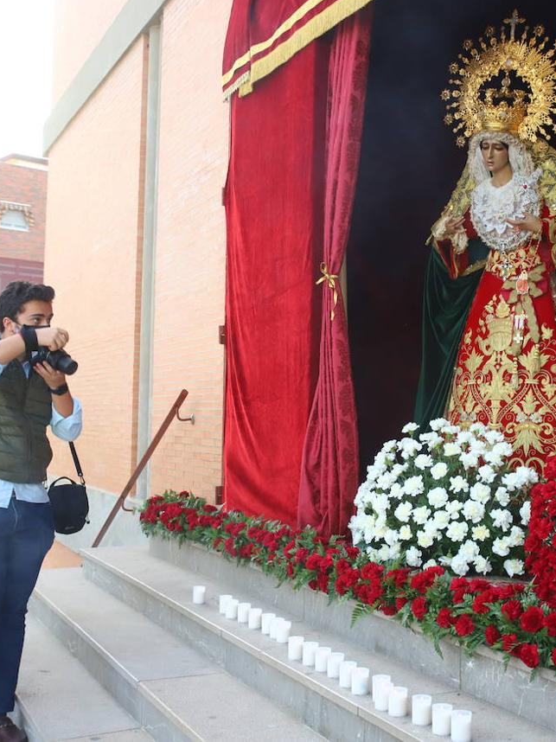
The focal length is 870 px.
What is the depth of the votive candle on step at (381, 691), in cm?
274.6
